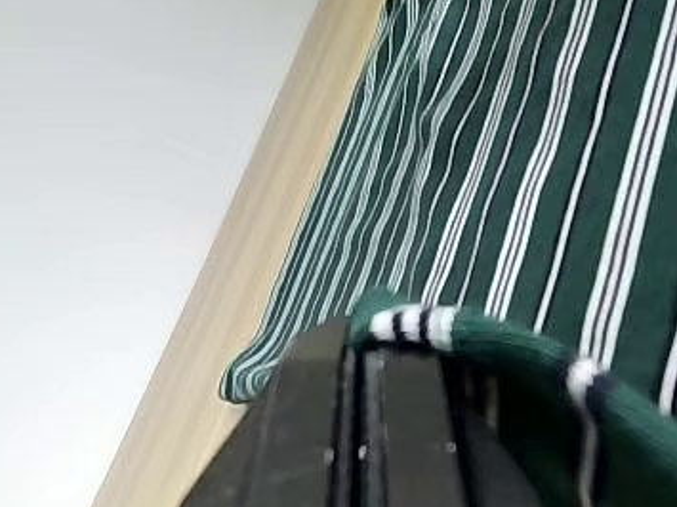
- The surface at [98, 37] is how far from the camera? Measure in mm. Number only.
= 649
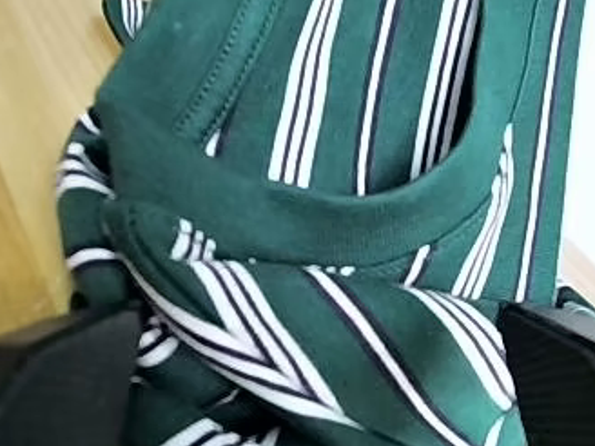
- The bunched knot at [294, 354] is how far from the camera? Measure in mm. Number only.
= 113
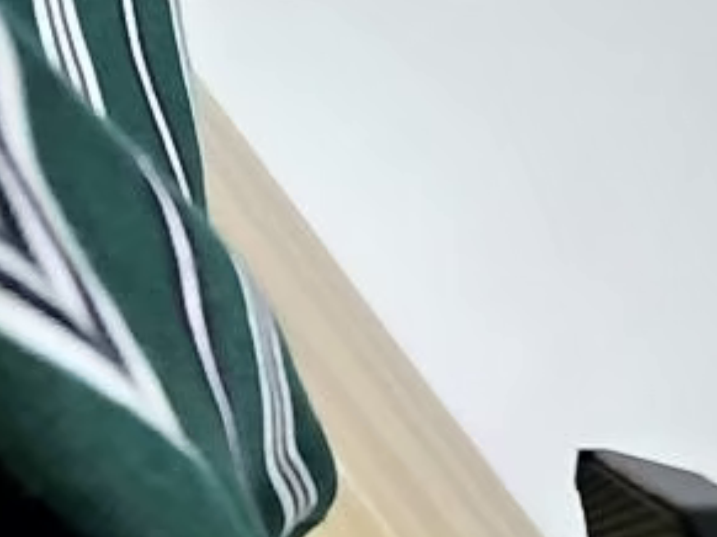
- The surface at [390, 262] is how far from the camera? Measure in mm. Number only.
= 634
